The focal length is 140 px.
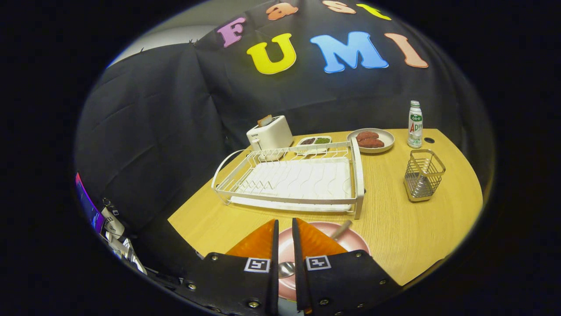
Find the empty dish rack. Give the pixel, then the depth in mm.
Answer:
(289, 179), 451 mm

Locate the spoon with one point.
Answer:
[286, 269]

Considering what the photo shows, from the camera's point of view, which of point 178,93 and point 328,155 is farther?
point 178,93

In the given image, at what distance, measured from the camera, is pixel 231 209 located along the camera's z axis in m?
0.42

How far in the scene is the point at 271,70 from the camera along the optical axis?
0.65 metres

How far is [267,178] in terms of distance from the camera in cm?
49.1

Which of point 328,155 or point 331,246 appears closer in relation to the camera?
point 331,246

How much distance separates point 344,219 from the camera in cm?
27.3

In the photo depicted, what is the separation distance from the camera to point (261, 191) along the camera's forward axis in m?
0.44

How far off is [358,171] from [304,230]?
175 mm

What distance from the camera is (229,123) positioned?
0.96 metres

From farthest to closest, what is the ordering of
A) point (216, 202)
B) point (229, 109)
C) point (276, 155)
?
point (229, 109)
point (276, 155)
point (216, 202)

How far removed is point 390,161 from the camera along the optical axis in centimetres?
38.0

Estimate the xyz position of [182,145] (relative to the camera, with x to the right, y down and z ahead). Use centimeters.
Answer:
(-64.8, -13.4, 74.4)

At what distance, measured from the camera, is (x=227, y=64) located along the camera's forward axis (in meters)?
0.67

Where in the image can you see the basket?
(422, 174)

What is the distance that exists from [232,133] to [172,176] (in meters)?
0.56

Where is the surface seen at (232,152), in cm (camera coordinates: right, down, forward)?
(-41.7, -10.3, 109.4)

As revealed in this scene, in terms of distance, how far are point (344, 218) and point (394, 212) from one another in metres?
0.12

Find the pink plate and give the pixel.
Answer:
(355, 242)

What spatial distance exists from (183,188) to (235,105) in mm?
719
